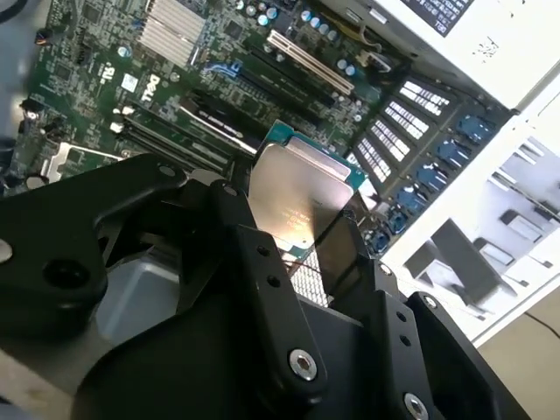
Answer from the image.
**What is the distance between the camera and the cpu seen at (298, 198)?
[A] 74 millimeters
[B] 273 millimeters
[C] 142 millimeters
[D] 39 millimeters**
C

**What's the as-the-crow-flies distance from pixel (21, 89) to the cpu seen at (298, 198)?
[A] 337 millimeters
[B] 691 millimeters
[C] 1417 millimeters
[D] 2904 millimeters**
A

**Need depth of pixel (535, 258) from the camera.
[A] 669 millimeters
[B] 464 millimeters**
B

**What's the distance from my viewpoint to pixel (469, 152)?
[A] 123 millimeters
[B] 219 millimeters
[C] 694 millimeters
[D] 390 millimeters**
B

